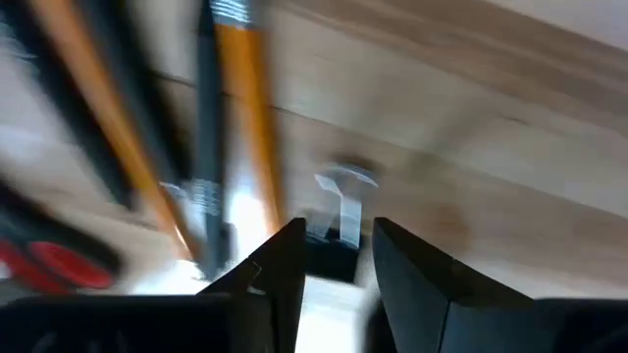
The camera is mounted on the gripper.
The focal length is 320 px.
If a tape measure were stretched from the dark pen at column 207, row 118 to the small black binder clip at column 334, row 240, which way would it unroll in the image, left or right?
right

Trimming the picture strip by strip from its top, does the dark pen at column 207, row 118 survive longer than the small black binder clip at column 334, row 240?
no

Should a gripper that must stay clear of the small black binder clip at column 334, row 240 avoid moving left from the dark pen at column 207, row 118, as seen by the camera?
no

